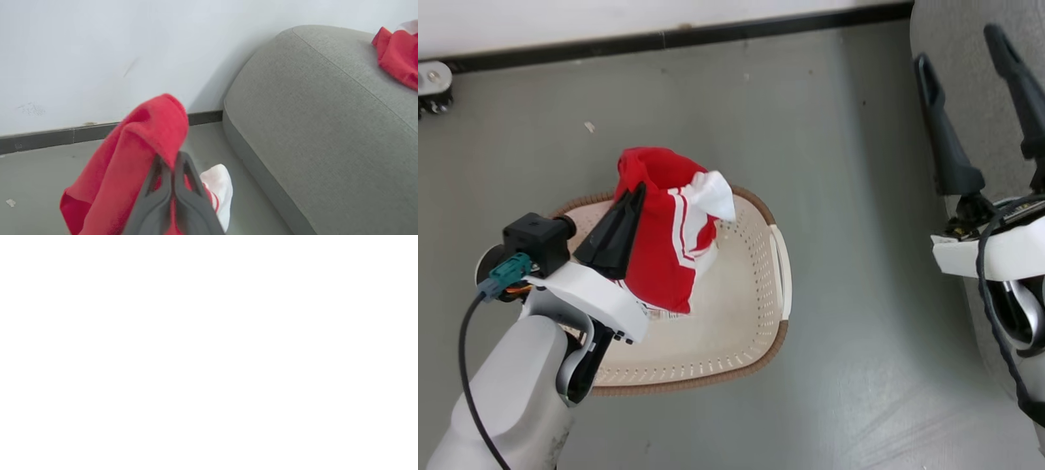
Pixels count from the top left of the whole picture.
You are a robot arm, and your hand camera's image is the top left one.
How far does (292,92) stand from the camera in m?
0.470

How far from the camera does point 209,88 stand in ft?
2.033

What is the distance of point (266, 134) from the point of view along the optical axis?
517mm

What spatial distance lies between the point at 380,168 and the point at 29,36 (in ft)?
1.744

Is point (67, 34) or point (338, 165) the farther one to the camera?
point (338, 165)

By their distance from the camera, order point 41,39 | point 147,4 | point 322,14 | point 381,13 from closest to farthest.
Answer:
point 41,39 < point 147,4 < point 322,14 < point 381,13

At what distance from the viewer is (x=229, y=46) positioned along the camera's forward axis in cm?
54.4

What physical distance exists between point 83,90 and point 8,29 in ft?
0.517

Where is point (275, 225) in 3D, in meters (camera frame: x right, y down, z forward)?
(0.147, 0.237, 0.554)

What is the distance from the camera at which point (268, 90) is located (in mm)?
508

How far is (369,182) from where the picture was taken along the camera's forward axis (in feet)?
1.260

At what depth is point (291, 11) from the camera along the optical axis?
56.0 cm

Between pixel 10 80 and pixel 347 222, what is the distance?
576mm

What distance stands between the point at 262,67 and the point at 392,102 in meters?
0.222

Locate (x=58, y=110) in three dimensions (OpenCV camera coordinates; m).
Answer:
(-0.281, -0.014, 0.437)

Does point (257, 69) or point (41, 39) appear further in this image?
point (257, 69)

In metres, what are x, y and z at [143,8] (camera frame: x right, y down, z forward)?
(-0.101, -0.171, 0.382)

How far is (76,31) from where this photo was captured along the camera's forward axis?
13.85 inches

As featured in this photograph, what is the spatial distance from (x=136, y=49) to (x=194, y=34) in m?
0.113

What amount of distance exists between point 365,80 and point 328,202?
20.4 centimetres

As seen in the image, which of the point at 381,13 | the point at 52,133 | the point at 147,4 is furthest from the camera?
the point at 381,13

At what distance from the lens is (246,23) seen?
0.519 meters

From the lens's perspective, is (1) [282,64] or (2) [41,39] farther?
(1) [282,64]
